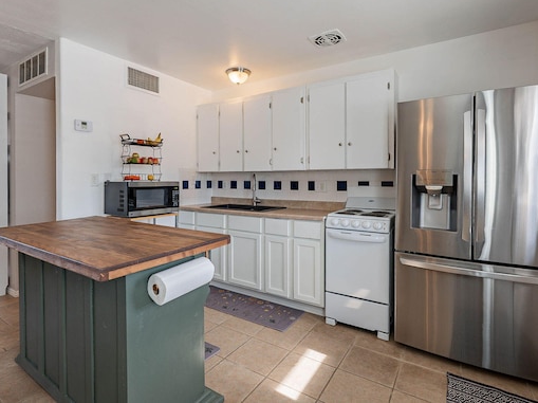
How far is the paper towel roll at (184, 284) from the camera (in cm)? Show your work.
Endpoints: (147, 294), (213, 264)
Real size ≈ 30.7 cm
Size in pixels = √((213 - 147)² + (294 - 264)²) = 72 px
Focal length ≈ 320 px
Distance = focal length × real size / size in pixels = 320 × 30.7 / 72 = 136.4 cm
